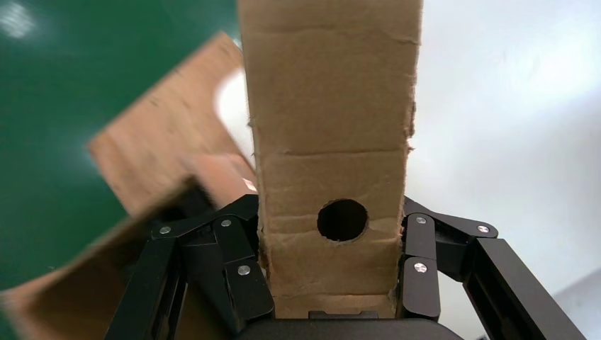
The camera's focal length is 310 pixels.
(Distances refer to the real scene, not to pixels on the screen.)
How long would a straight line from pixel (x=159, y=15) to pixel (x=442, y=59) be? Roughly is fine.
roughly 44 cm
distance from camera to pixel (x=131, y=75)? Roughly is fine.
roughly 49 cm
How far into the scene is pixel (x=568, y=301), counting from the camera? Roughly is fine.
roughly 51 cm
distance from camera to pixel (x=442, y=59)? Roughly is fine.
roughly 46 cm
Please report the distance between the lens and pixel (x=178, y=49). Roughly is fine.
roughly 48 cm
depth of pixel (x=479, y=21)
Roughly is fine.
roughly 45 cm
